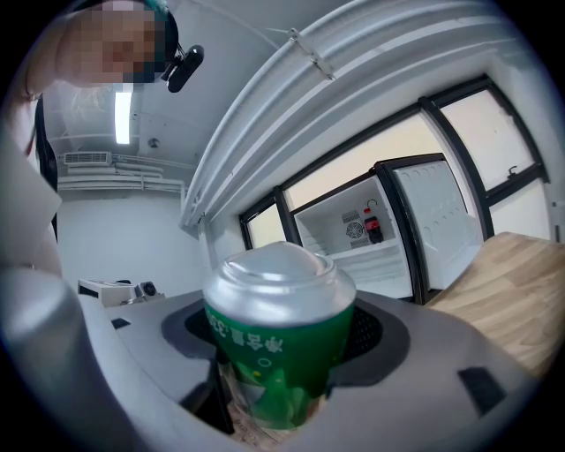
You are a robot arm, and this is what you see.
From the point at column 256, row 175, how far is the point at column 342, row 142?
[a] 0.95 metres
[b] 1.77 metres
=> a
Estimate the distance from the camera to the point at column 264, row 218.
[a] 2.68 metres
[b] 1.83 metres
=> b
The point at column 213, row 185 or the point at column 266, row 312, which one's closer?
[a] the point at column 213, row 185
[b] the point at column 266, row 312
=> b
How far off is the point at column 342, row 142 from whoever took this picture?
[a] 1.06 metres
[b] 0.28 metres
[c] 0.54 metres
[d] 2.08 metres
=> a
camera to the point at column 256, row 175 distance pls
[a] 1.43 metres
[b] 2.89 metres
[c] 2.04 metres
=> a
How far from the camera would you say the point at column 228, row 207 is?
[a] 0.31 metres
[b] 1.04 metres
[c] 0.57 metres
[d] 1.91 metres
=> d
